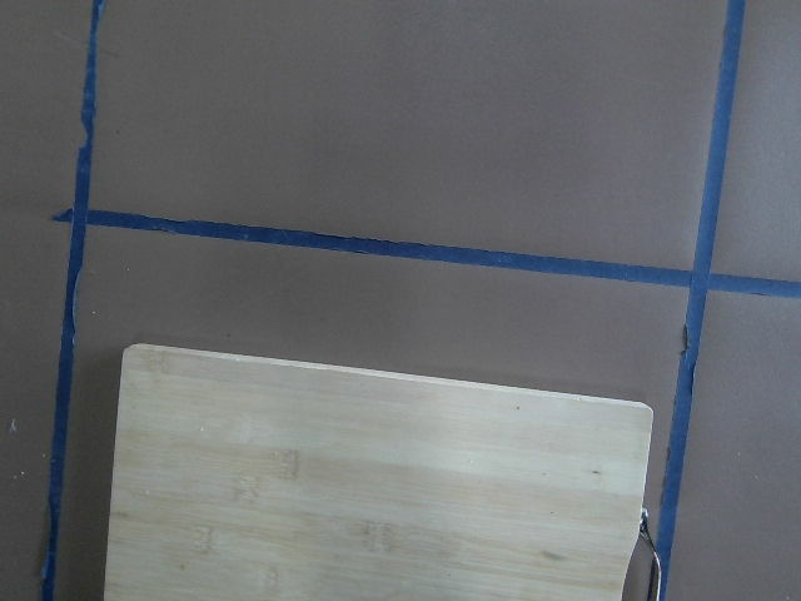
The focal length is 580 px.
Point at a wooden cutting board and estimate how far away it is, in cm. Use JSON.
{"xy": [288, 481], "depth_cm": 36.5}
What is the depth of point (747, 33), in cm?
35.3
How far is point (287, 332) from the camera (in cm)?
37.8
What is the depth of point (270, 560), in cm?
36.7
